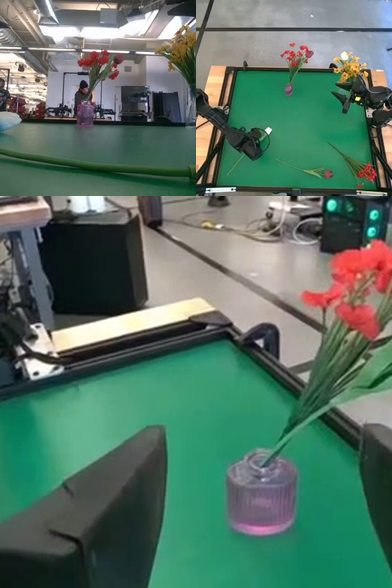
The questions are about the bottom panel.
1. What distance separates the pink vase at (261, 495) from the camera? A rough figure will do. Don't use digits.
eighteen inches
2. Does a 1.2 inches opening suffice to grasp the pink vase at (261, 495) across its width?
no
